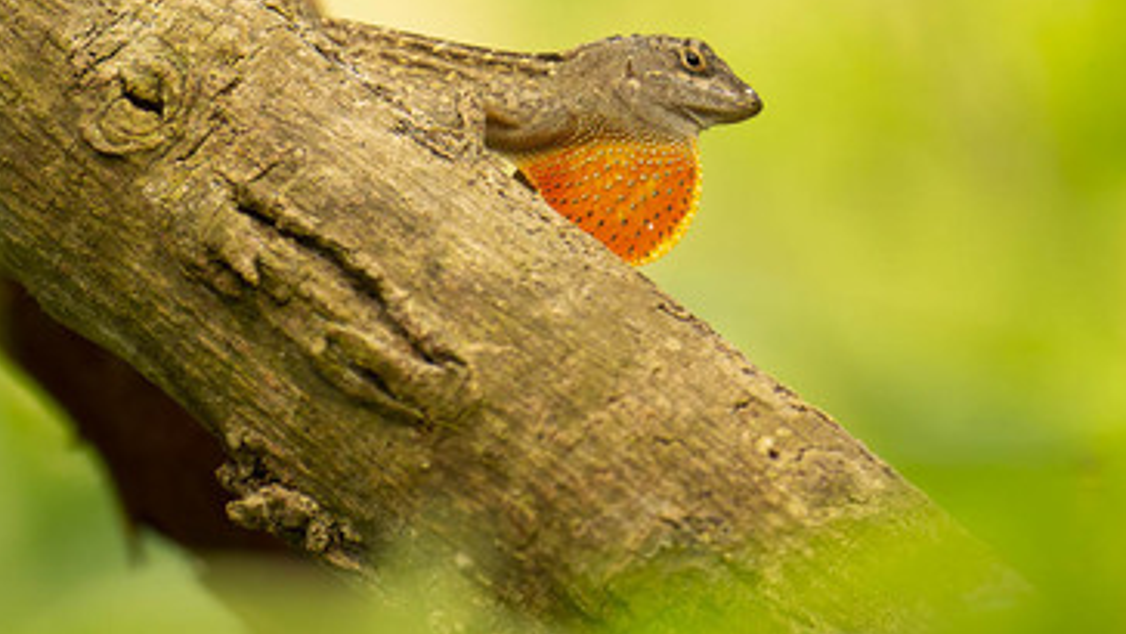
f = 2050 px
Give your best guess for how wide the knot in wood located at (134, 100) is. Use inches.

The width across the knot in wood located at (134, 100) works out to 0.4 in.

Estimate the distance between the camera and the knot in wood located at (134, 100). Use inches.

The z-distance from the camera to the knot in wood located at (134, 100) is 7.4 in.

